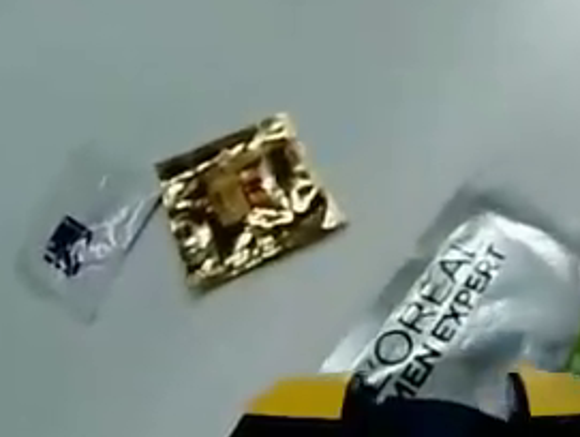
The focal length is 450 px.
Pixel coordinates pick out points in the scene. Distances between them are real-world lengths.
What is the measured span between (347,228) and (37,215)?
154 mm

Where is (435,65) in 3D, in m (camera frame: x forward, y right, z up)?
(0.203, 0.068, 0.074)

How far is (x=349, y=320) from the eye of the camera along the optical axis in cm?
14.6

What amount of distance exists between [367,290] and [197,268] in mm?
63

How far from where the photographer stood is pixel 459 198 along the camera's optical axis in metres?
0.161

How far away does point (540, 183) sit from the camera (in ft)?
0.513

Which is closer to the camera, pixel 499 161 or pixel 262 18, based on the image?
pixel 499 161

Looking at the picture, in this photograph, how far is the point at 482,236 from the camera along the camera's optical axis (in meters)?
0.150

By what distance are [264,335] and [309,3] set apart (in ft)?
0.638

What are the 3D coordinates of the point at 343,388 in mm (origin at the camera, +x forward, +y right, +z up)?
(102, 11, -40)

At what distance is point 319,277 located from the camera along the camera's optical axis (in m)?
0.157

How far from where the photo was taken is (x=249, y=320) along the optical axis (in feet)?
0.505

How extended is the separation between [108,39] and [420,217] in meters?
0.238

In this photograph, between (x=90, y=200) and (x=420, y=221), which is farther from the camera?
(x=90, y=200)

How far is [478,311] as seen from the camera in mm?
135

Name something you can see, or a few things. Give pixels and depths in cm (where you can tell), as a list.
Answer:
- small clear sachet [90, 234]
- gold foil sachet [249, 200]: 18.0 cm
- silver pouch [465, 294]: 13.9 cm

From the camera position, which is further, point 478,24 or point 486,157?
point 478,24

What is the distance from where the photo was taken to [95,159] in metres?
0.212
